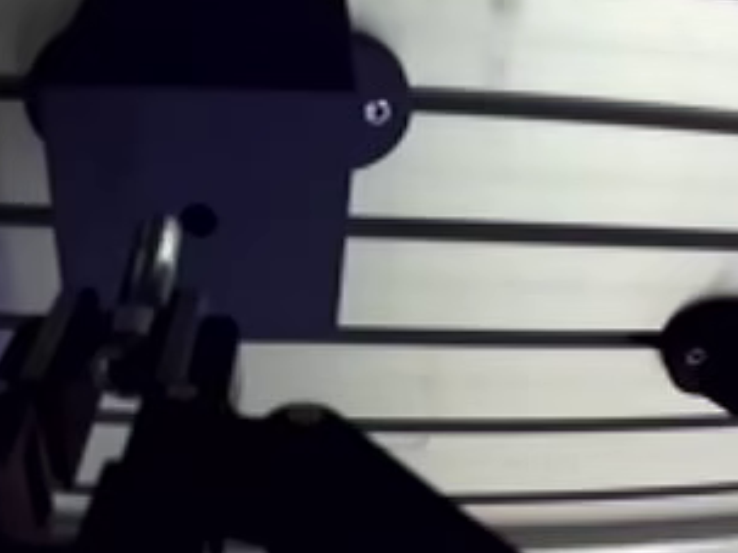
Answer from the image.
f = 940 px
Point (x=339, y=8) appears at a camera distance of 0.25 m.
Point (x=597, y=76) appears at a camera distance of 0.29 m.
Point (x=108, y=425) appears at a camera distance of 0.36 m.
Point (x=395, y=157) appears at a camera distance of 0.30 m.
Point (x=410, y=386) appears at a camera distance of 0.37 m.
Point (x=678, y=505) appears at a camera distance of 0.44 m.
